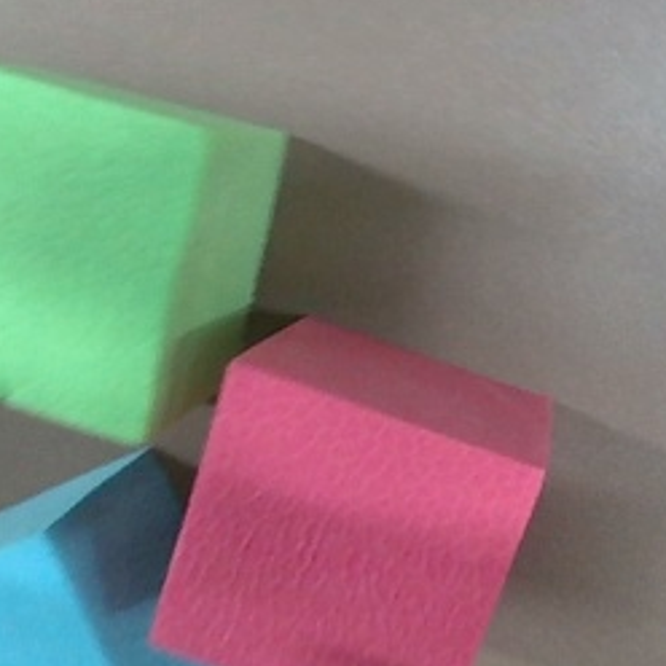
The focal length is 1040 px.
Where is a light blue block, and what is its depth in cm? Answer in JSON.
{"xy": [36, 600], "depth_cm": 20.0}
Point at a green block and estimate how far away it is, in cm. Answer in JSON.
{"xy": [71, 245], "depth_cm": 18.5}
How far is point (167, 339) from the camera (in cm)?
18.9
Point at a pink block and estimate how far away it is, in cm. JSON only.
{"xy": [369, 479], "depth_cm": 18.2}
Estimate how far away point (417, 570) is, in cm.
18.3
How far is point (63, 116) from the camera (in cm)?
18.1
